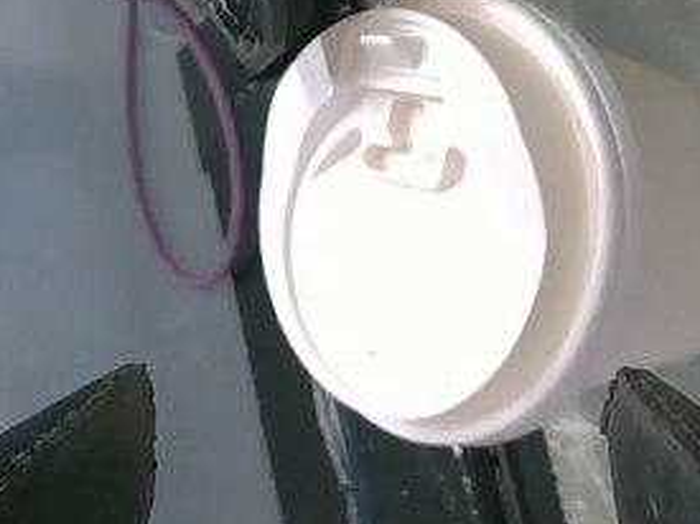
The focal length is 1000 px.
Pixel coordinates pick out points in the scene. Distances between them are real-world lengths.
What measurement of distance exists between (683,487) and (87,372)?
20.84 inches

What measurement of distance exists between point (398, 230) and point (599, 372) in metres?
0.05

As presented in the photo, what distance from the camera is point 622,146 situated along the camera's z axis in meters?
0.17

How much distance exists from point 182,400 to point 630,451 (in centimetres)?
39.6

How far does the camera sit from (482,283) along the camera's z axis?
17.5 centimetres

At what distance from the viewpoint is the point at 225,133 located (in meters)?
0.47

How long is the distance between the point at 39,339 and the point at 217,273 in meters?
0.24

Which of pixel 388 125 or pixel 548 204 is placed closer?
pixel 548 204

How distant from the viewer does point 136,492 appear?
0.14 metres

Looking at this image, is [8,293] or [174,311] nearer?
[174,311]

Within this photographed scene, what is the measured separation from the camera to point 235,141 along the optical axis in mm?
454

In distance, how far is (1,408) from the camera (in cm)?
72.0

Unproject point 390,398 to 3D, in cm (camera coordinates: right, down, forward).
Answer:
(0.8, 2.6, 19.2)

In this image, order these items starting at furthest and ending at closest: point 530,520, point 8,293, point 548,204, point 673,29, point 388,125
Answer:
point 8,293 → point 530,520 → point 673,29 → point 388,125 → point 548,204

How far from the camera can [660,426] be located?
0.384ft

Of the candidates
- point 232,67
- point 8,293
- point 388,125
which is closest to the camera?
point 388,125

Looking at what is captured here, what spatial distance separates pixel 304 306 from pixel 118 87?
38.2cm

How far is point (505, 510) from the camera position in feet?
1.14

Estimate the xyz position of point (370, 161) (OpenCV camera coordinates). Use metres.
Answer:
(0.004, -0.020, 0.196)

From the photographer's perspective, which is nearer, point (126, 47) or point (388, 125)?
point (388, 125)

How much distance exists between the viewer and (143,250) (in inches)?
21.26

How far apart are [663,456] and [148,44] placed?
46.0cm

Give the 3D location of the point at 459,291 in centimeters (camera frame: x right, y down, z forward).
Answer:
(2.0, 0.5, 18.0)
